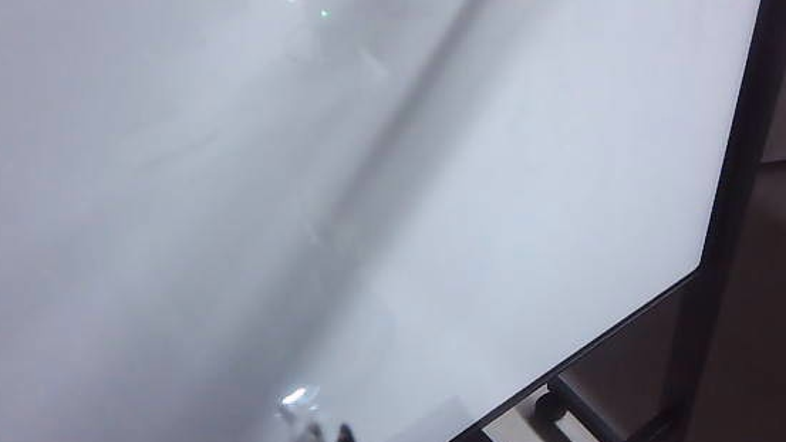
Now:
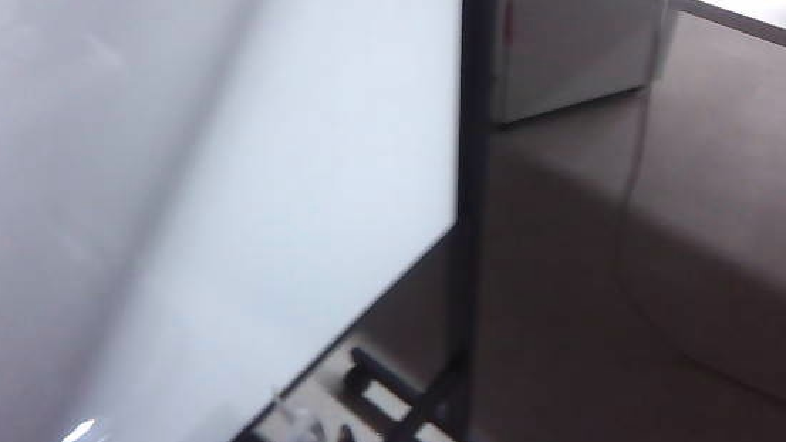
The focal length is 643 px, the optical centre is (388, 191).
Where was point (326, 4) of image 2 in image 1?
[622, 43]
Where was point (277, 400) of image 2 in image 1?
[503, 411]
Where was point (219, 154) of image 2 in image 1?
[505, 174]
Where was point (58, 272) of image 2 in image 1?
[369, 259]
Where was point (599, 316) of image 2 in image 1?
out of view
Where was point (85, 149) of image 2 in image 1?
[410, 160]
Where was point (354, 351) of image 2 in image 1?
[552, 381]
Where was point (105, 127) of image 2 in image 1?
[427, 142]
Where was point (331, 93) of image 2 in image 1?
[610, 126]
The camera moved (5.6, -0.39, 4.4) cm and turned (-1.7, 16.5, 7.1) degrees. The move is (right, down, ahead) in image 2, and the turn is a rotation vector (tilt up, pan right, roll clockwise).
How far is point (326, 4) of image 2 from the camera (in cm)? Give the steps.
Same point in image 1: (622, 43)
Lens distortion: small
With the camera's turn undone = (622, 43) rotated by (1.7, -16.5, -7.1) degrees = (409, 16)
Disparity in x = 409 - 326 = 83 px
Pixels from centre = 409 - 388 = 21 px
Depth = (focal length * move right - pixels from centre * move ahead) / disparity = (643 * 5.6 - 21 * 4.4) / 83 = (3600.8 - 92.4) / 83 = 3508.4 / 83 = 42.3 cm
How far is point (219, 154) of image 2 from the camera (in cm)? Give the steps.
Same point in image 1: (505, 174)
Lens distortion: small
With the camera's turn undone = (505, 174) rotated by (1.7, -16.5, -7.1) degrees = (315, 152)
Disparity in x = 315 - 219 = 96 px
Pixels from centre = 315 - 388 = -73 px
Depth = (focal length * move right - pixels from centre * move ahead) / disparity = (643 * 5.6 - (-73) * 4.4) / 96 = (3600.8 - (-321.2)) / 96 = 3922 / 96 = 40.9 cm
